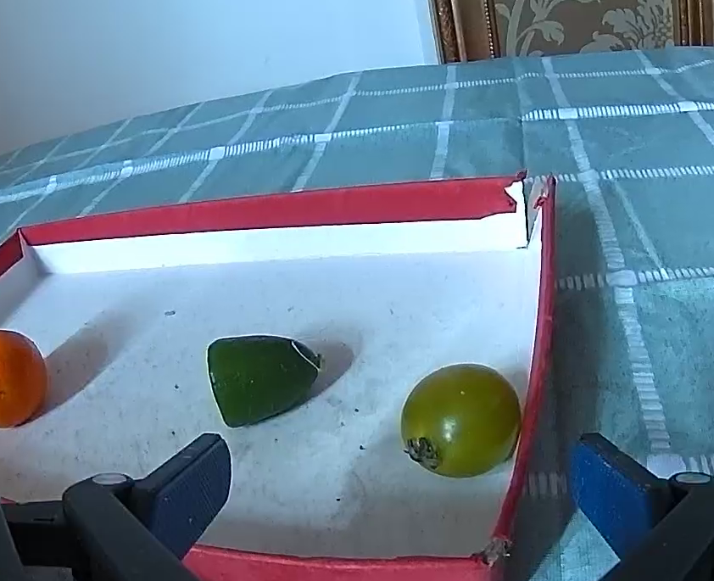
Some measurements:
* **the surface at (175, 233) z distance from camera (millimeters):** 331
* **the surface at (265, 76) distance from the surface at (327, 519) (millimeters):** 779
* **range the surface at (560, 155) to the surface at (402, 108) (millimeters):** 165
